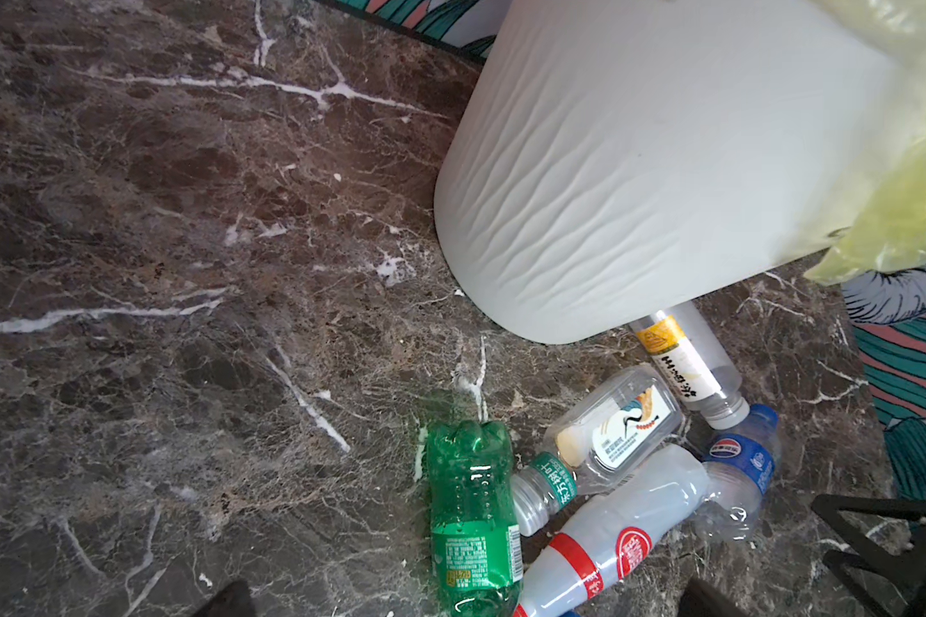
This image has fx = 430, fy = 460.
> Taking the green bottle as the fixed target, in which direction, right or left, must the yellow label @ (660, 336) travel within the frame?
left
> Versus the green bottle, is the blue label @ (733, 448) further right or further left in the image?
right
> Is the yellow label @ (660, 336) a place that the green bottle reaches by moving closer to the camera or farther from the camera?
farther
> The blue label @ (733, 448) stays put; to reach it, must the green bottle move farther from the camera or closer to it?
farther
> In this photo, would you say the yellow label @ (660, 336) is down or up from the blue label @ (733, 448)?
up
> vertically in the picture, does the green bottle go down or up to reach the yellow label @ (660, 336)?
up
